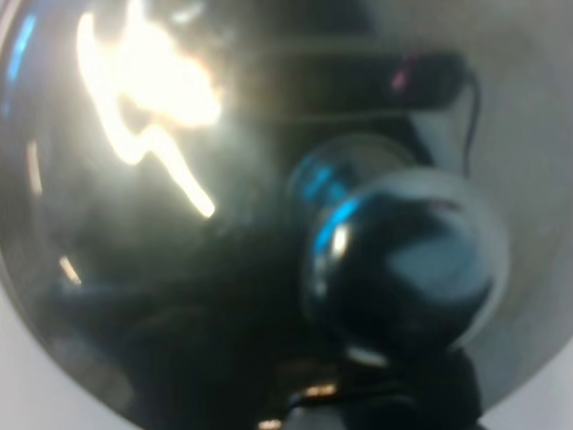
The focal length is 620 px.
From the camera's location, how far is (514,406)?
37.1 centimetres

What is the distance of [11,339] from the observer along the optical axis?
0.312m

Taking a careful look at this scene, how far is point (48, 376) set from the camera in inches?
12.45

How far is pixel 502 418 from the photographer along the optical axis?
0.369m

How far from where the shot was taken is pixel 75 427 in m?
0.320

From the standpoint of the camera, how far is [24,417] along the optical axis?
314mm

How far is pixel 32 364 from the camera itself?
314 millimetres
